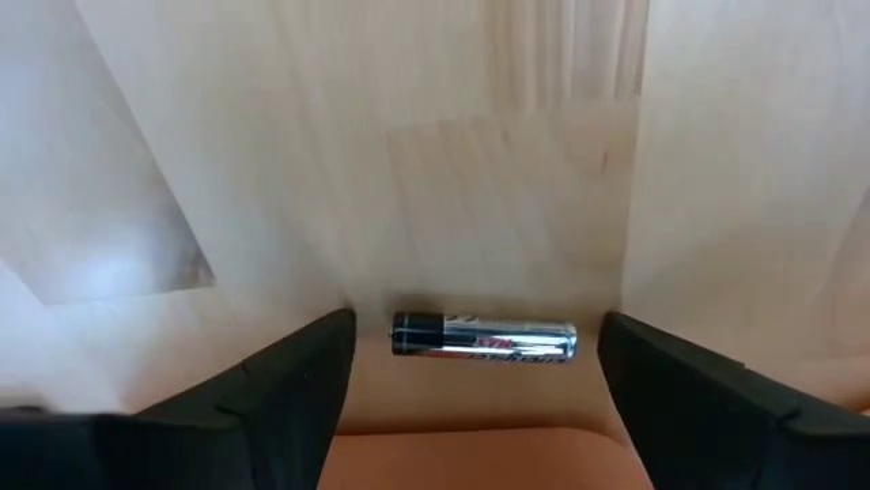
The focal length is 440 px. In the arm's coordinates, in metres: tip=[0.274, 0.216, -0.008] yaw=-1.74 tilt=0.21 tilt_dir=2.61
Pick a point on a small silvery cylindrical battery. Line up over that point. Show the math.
Small silvery cylindrical battery: at (437, 335)
Spot straight below the gripper: (480, 321)
Offset right in the picture ≈ -0.010 m
Offset up in the picture ≈ 0.005 m (measured in the arm's xy plane; from this camera angle, the point appears below the landing spot)
Picture right, in the arm's axes = (cos(yaw), sin(yaw)) = (cos(-1.74), sin(-1.74)) = (-0.168, -0.986)
Picture up, in the arm's axes = (-sin(yaw), cos(yaw)) = (0.986, -0.168)
Move = offset right × picture right + offset up × picture up = -0.010 × (-0.168, -0.986) + 0.005 × (0.986, -0.168) = (0.007, 0.009) m
Target = tip + move = (0.274, 0.216) + (0.007, 0.009) = (0.281, 0.225) m
Distance to move = √(0.007² + 0.009²) = 0.011 m
Lined up already (within 0.02 m)? 0.011 < 0.02, so yes
